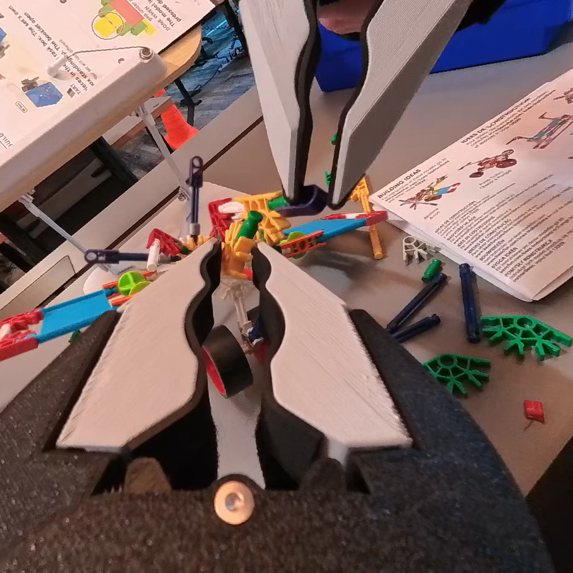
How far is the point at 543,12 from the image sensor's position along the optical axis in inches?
12.87

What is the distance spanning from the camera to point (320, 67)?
48.8 cm

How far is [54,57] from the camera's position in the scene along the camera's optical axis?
29.0 cm

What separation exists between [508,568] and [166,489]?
5.0 centimetres

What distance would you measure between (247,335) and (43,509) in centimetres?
16.9

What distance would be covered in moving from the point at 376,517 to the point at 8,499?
56mm

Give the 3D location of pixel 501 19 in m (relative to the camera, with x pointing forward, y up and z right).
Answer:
(0.344, 0.247, 0.193)

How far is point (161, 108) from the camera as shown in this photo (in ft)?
5.16

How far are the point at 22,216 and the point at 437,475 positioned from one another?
5.068ft

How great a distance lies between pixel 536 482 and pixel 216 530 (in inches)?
6.12

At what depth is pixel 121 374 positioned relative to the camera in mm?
72

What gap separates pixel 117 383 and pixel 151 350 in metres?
0.01

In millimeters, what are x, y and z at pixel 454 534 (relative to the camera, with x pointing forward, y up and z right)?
(55, -36, 24)

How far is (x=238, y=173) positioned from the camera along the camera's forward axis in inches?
18.47

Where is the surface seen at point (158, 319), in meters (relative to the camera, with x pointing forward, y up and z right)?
(0.088, -0.009, -0.035)

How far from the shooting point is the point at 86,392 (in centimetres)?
6.8

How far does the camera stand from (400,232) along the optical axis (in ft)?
0.93

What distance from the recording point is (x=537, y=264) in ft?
0.68
